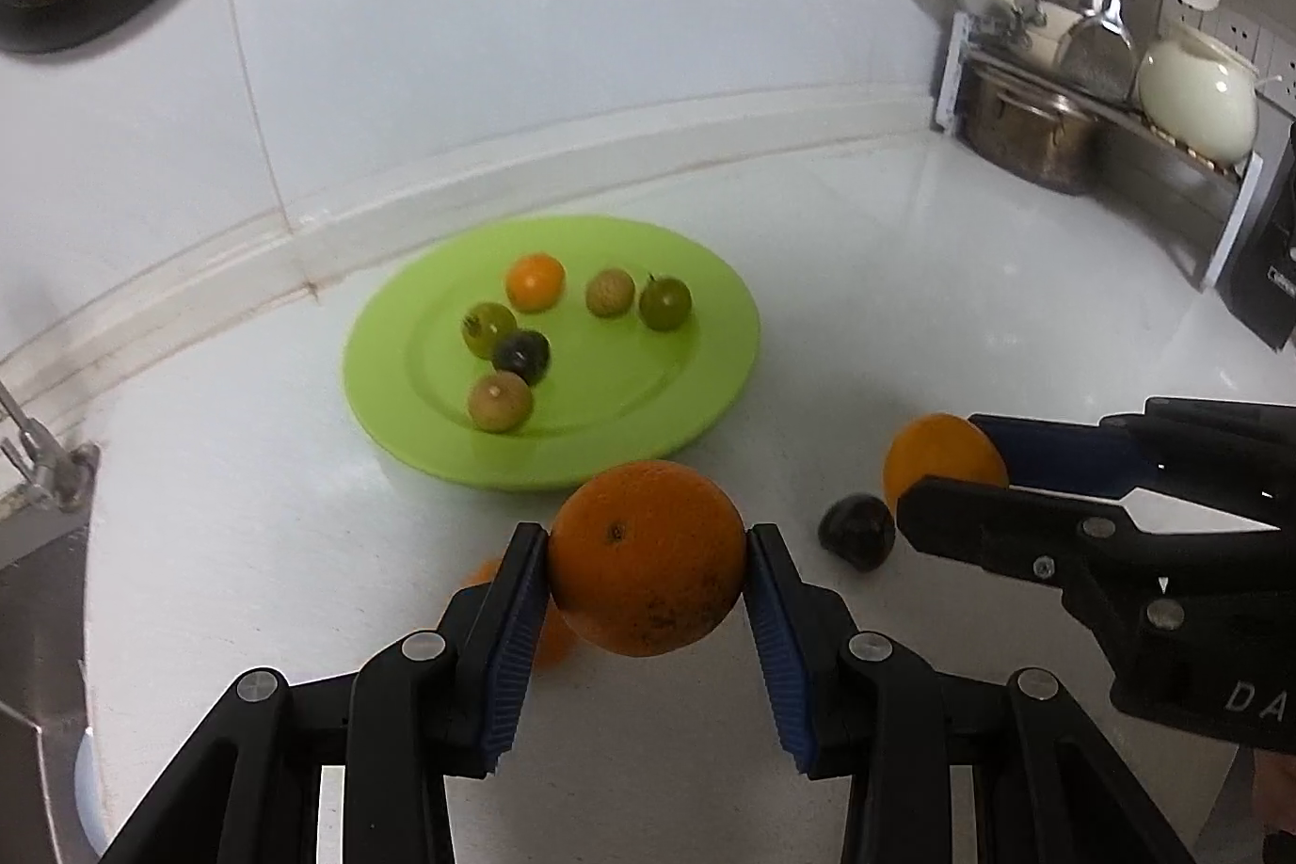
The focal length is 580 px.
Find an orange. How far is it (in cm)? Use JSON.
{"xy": [649, 544], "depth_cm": 10.1}
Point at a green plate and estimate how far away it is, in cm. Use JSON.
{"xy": [623, 392], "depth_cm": 27.1}
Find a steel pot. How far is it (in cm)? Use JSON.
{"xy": [1026, 128], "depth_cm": 48.6}
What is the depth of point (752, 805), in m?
0.146
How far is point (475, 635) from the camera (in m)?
0.080
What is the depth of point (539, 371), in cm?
26.8
